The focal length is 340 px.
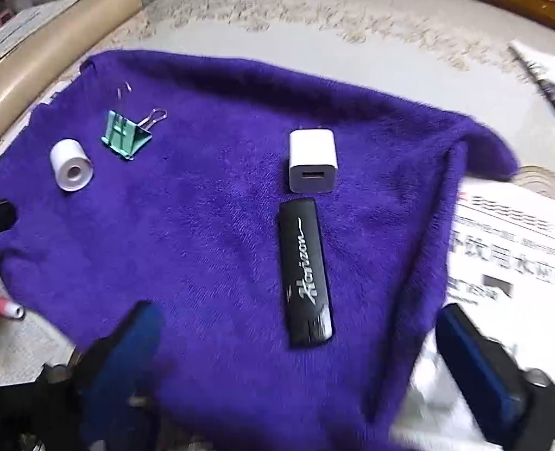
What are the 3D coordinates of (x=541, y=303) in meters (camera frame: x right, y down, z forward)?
(0.156, 0.049, 0.151)

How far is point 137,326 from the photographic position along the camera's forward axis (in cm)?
9.6

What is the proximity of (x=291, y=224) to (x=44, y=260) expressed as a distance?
17.2cm

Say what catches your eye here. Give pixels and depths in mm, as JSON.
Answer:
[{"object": "green binder clip", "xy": [125, 135], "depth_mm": 225}, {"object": "purple towel", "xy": [210, 264], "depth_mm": 181}, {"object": "white paper roll", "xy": [70, 163], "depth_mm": 205}, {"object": "white charger cube", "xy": [313, 161], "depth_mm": 179}]

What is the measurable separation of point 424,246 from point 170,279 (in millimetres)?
134

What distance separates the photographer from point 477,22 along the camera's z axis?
1138 millimetres

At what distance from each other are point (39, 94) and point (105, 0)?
7.29 inches

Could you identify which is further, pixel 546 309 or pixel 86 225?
pixel 86 225

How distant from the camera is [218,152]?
22.3cm

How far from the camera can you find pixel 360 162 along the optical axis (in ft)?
0.674

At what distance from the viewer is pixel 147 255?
18.8 centimetres

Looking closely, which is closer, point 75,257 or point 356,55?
point 75,257

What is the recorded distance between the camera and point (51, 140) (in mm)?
243

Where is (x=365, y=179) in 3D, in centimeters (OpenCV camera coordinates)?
(5.3, -2.8, 19.8)

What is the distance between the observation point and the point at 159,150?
23.1 cm

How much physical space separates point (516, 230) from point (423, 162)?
82 mm

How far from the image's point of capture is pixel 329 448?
0.109m

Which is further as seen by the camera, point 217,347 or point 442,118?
point 442,118
